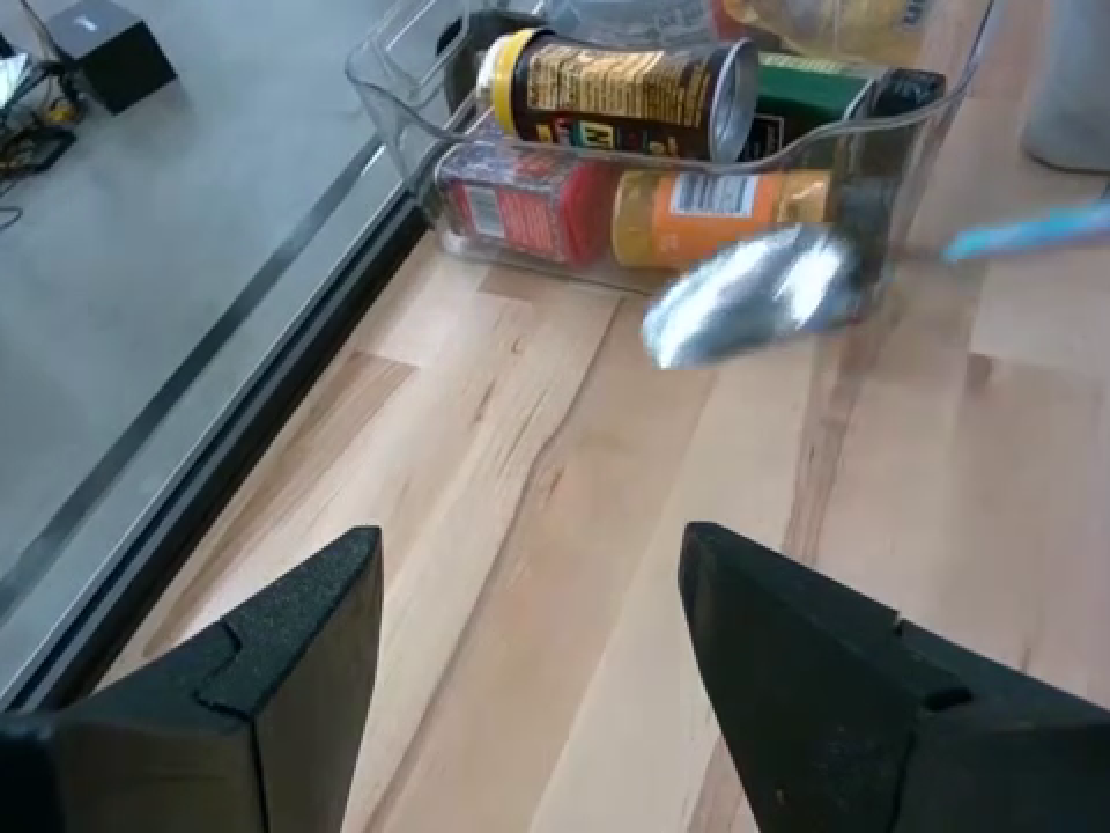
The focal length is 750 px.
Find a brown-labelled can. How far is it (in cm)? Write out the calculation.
Position in the image: (660, 102)
Edges: (478, 86), (756, 102)
Size in the image = sqrt((756 - 478)**2 + (102 - 86)**2) = 278 px
Physical size ~ 12.3 cm
Distance = focal length * physical size / size in the image = 750 * 12.3 / 278 = 33.2 cm
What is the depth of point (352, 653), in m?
0.09
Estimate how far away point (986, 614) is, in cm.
23.8
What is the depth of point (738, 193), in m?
0.31
